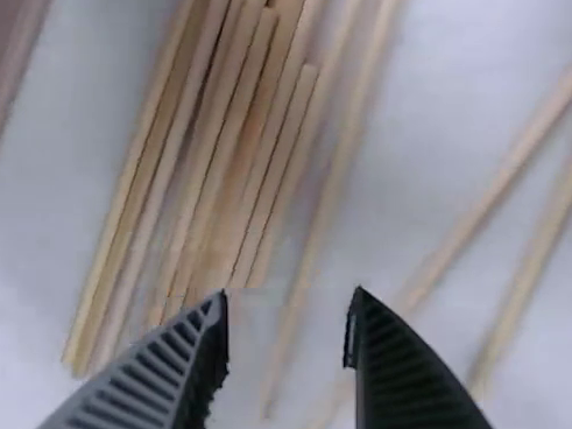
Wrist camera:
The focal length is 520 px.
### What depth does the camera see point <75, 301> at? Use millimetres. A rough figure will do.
Approx. 203 mm

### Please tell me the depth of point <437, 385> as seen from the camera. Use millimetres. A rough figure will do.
Approx. 99 mm

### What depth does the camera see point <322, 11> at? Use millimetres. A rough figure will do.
Approx. 158 mm

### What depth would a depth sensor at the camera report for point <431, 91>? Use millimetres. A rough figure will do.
Approx. 160 mm

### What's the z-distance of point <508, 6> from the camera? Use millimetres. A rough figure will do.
Approx. 151 mm

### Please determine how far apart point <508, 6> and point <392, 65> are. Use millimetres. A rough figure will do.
Approx. 34 mm

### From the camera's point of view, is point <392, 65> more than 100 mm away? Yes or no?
Yes

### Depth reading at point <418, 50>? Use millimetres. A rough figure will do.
Approx. 158 mm

